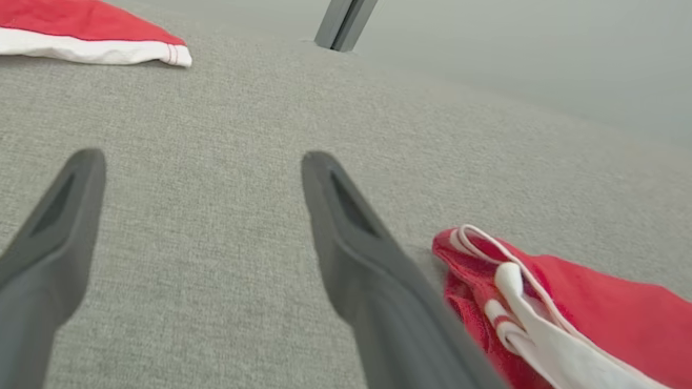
At which pixel can you see any garment, and how far away, in inches? [653, 333], 11.8 in
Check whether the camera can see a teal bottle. nope
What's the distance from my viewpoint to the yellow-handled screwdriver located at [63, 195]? No yellow-handled screwdriver in view, so I can't say.
